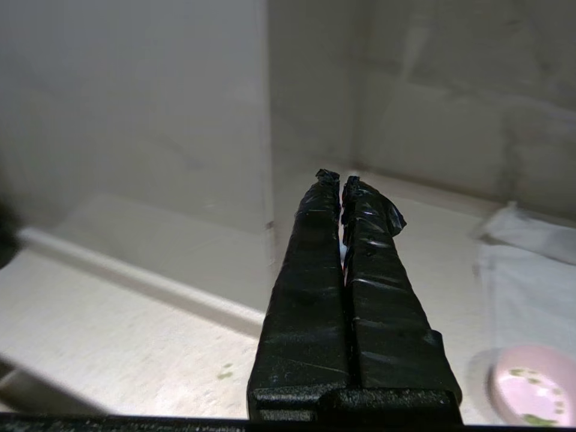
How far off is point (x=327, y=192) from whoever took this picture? approx. 0.136 m
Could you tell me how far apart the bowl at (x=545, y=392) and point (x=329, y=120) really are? approx. 0.457 m
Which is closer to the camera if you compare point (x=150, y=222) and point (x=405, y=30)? point (x=150, y=222)
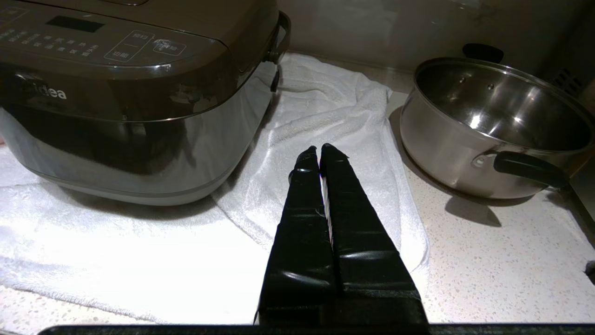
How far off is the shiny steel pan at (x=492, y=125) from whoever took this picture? approx. 0.496 m
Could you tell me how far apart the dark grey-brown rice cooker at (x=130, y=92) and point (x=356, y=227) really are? approx. 0.209 m
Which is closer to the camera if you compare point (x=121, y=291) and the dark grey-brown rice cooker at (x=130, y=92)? the dark grey-brown rice cooker at (x=130, y=92)
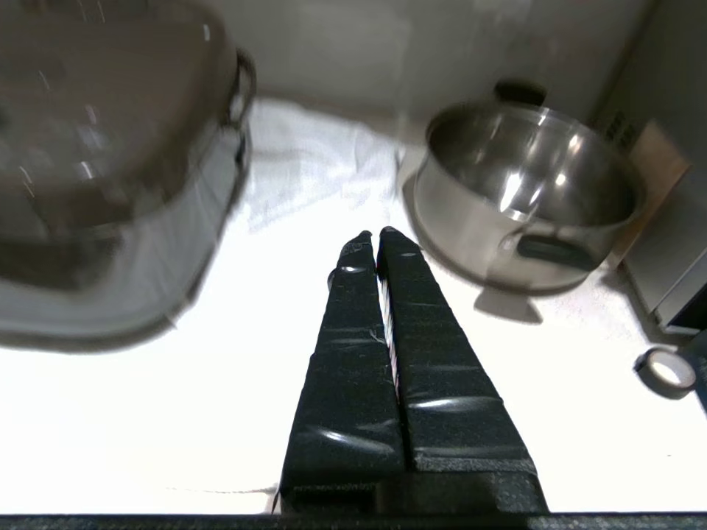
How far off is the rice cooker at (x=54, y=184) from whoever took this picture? approx. 0.276 m
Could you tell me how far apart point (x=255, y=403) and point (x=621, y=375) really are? approx. 0.362 m
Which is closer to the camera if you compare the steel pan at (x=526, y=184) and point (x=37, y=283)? point (x=37, y=283)
